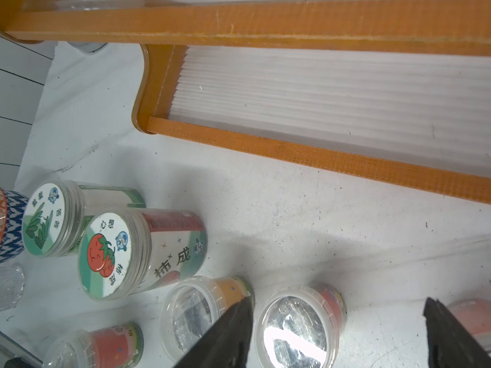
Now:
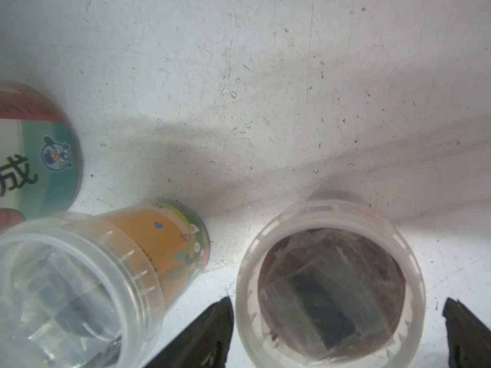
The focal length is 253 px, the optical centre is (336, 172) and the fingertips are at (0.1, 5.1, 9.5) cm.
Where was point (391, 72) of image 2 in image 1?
[353, 219]
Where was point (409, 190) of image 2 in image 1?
[363, 288]
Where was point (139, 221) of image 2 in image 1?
[226, 284]
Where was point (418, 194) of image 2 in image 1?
[368, 291]
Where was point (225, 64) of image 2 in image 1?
[276, 209]
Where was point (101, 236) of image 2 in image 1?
[212, 288]
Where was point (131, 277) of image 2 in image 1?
[219, 309]
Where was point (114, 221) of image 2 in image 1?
[217, 282]
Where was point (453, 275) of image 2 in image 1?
[392, 352]
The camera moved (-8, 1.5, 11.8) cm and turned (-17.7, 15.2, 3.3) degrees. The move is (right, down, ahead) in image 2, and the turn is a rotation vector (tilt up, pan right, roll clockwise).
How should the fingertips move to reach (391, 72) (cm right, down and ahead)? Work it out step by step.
Same point in image 1: (353, 219)
Lens distortion: small
Corrected for the turn = (353, 219) rotated by (17.7, -15.2, -3.3) degrees = (285, 141)
Parallax in x = 285 − 391 = -106 px
Pixels from centre = 285 − 336 = -51 px
Depth = (focal length × move right − pixels from centre × move ahead) ÷ parallax = (253 × (-8) − (-51) × 11.8) ÷ (-106) = (-2024 − (-601.8)) ÷ (-106) = -1422.2 ÷ (-106) = 13.4 cm
Right of the camera ≈ 2.9 cm
Down from the camera ≈ -5.0 cm
From the fingertips = (right, down, depth) − fingertips = (2.9, -5.0, 13.4) − (0.1, 5.1, 9.5) = (2.8, -10.1, 3.9) cm
Between the fingers? no
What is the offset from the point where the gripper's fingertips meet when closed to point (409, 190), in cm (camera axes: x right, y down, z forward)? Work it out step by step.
Same point in image 1: (363, 288)
Lens distortion: small
Corrected for the turn = (363, 288) rotated by (17.7, -15.2, -3.3) degrees = (300, 203)
Parallax in x = 300 − 409 = -109 px
Pixels from centre = 300 − 336 = -36 px
Depth = (focal length × move right − pixels from centre × move ahead) ÷ parallax = (253 × (-8) − (-36) × 11.8) ÷ (-109) = (-2024 − (-424.8)) ÷ (-109) = -1599.2 ÷ (-109) = 14.7 cm
Right of the camera = (x − centre x) × depth ÷ focal length = (409 − 336) × 14.7 ÷ 253 = 4.2 cm
Down from the camera = (y − centre y) × depth ÷ focal length = (190 − 172) × 14.7 ÷ 253 = 1.0 cm
From the fingertips = (right, down, depth) − fingertips = (4.2, 1.0, 14.7) − (0.1, 5.1, 9.5) = (4.1, -4.1, 5.2) cm
Between the fingers? no
